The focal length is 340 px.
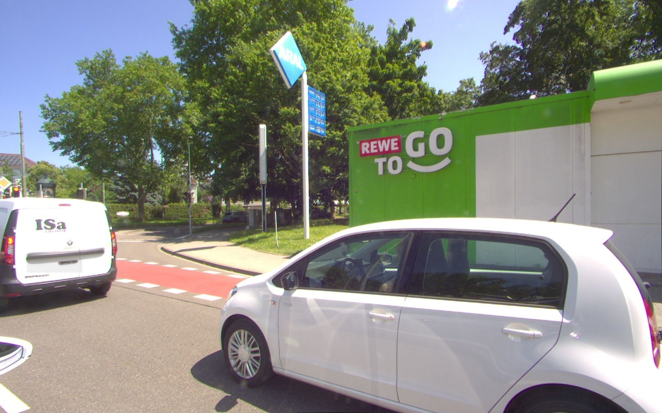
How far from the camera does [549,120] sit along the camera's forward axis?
7.56m

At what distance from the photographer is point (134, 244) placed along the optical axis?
680 inches

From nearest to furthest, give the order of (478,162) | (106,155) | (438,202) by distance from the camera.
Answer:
(478,162) → (438,202) → (106,155)

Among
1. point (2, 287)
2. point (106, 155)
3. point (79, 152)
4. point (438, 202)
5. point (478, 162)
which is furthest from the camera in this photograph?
point (79, 152)

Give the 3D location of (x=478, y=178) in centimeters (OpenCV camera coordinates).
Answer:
(364, -81, 837)

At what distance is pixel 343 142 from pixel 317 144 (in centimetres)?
461

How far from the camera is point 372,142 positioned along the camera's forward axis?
977 cm

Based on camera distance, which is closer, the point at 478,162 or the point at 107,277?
the point at 107,277

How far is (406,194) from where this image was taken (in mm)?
9347

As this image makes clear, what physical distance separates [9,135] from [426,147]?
4090 centimetres

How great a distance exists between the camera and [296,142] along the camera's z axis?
16.9 m

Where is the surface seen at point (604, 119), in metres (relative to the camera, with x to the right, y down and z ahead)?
(5.84, -1.93, 7.22)

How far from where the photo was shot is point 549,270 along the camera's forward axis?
289 cm

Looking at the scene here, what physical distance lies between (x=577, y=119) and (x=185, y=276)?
31.4ft

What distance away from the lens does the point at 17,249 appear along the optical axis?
16.9 feet

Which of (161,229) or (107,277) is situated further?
(161,229)

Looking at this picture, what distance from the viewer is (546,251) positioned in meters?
1.97

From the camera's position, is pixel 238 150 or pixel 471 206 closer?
pixel 471 206

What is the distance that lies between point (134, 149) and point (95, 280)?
111 ft

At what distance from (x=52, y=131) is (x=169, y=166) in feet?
38.8

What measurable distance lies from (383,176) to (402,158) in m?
0.74

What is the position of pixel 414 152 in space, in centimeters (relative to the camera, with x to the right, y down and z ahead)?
(225, -157, 912)

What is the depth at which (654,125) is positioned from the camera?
267 inches
